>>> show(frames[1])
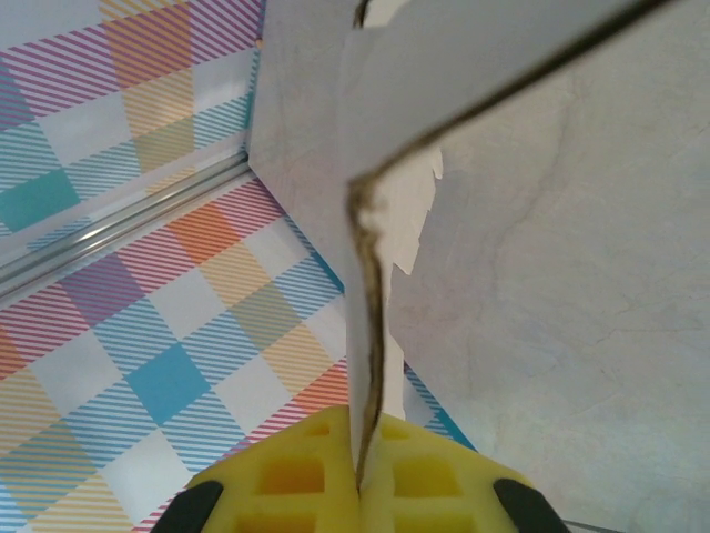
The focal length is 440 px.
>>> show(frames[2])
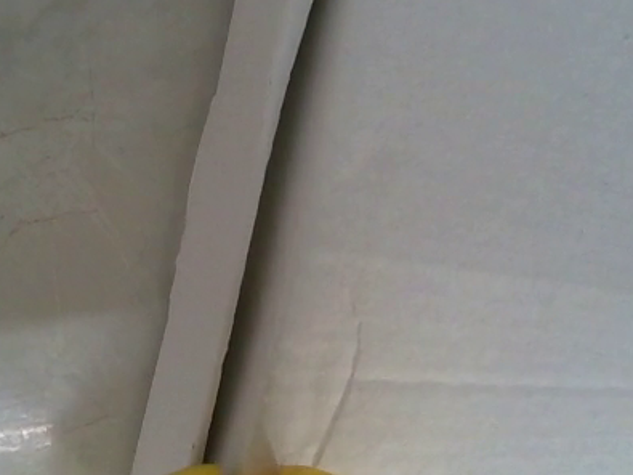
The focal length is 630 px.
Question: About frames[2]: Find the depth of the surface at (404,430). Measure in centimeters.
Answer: 13.2

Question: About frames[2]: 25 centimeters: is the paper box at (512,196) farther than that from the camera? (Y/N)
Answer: N

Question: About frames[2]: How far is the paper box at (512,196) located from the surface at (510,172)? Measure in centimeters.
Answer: 0.5

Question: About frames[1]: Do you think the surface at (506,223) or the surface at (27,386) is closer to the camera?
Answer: surface at (506,223)

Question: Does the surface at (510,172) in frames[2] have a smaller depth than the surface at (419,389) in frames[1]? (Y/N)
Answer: Y

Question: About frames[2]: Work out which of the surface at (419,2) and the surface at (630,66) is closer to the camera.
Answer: surface at (419,2)

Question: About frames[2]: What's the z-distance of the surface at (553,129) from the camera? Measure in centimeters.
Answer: 12.6

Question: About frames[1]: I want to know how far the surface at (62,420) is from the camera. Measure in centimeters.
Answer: 58.0

